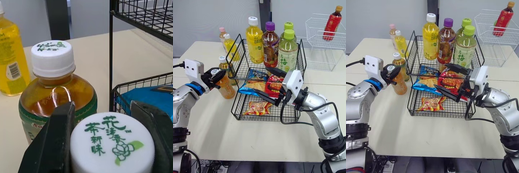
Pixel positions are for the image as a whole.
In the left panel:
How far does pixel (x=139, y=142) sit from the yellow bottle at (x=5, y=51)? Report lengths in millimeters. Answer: 285 millimetres.
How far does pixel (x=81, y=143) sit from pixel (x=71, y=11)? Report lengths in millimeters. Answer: 677 millimetres.
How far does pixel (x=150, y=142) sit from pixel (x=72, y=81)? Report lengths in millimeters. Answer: 89 millimetres.
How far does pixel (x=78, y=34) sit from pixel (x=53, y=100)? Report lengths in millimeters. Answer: 632 millimetres.
